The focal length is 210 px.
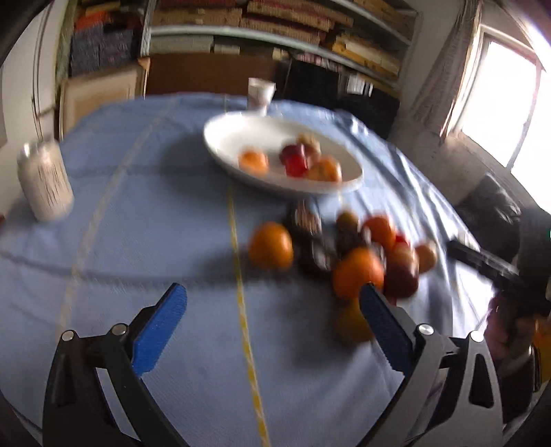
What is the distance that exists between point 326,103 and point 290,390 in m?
1.498

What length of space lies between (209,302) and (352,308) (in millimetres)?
110

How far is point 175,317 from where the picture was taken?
0.308 feet

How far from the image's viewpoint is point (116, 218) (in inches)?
7.16

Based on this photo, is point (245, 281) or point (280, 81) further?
point (280, 81)

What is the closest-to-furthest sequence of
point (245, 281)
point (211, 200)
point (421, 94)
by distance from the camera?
1. point (245, 281)
2. point (211, 200)
3. point (421, 94)

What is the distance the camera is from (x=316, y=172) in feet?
0.870

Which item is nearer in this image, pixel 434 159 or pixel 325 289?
pixel 325 289

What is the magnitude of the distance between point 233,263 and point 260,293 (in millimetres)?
36

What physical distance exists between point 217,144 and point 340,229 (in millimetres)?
213

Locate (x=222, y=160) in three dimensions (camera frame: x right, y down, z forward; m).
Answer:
(-0.057, -0.075, 0.229)

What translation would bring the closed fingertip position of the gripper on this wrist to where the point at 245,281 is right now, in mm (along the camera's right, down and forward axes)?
(-23, 11, 45)

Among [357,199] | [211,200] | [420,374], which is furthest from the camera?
[357,199]

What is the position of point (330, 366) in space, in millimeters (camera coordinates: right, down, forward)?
(44, 106, 132)

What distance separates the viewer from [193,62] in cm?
90.8

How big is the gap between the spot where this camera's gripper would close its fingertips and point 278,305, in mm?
46

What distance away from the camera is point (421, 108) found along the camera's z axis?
1128 mm

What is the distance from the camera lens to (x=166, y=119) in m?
0.378

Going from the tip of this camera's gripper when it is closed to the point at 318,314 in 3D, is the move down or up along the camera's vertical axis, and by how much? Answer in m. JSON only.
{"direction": "down", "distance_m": 0.040}

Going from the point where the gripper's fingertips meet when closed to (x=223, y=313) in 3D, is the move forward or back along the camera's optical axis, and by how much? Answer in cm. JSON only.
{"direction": "forward", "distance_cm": 2.0}

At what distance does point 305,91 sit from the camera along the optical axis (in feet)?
3.729

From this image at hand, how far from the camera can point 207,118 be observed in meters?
0.418

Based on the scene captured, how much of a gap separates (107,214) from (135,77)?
3.990ft

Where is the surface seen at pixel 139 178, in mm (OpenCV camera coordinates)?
(-172, -63, 231)

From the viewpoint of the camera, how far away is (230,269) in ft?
0.590

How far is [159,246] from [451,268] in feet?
1.327
